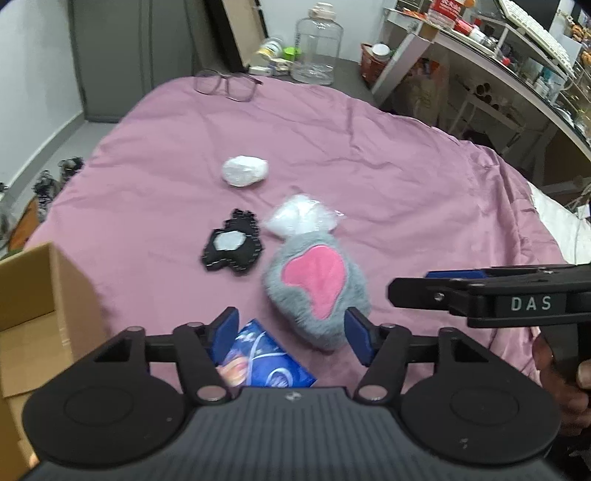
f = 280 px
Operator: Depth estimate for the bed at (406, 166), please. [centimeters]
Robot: 40.3 centimeters
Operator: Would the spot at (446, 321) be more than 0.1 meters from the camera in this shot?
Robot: yes
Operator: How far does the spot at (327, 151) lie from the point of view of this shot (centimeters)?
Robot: 39.0 centimeters
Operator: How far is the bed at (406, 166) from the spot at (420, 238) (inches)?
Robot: 5.9 inches
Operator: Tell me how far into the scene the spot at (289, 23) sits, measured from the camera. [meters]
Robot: 0.754 meters
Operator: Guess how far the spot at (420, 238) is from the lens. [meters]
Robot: 0.314 meters
